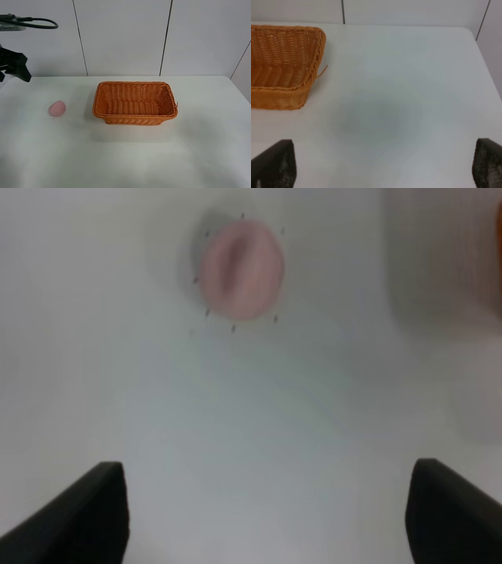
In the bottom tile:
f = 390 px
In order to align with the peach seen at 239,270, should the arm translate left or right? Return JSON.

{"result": "left"}

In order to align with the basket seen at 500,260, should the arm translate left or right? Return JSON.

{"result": "right"}

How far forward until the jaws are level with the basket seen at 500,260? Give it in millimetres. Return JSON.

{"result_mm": 275}

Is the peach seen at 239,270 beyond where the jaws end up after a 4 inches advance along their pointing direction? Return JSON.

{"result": true}

